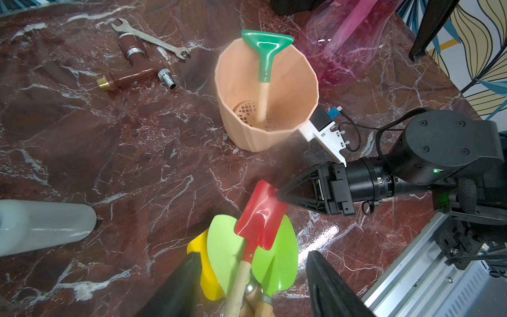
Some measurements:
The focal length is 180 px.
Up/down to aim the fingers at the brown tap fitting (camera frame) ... Up.
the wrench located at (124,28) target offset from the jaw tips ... Left: 24.5 centimetres, up: 14.2 centimetres and forward: 34.4 centimetres.
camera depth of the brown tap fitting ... 30.9 centimetres.
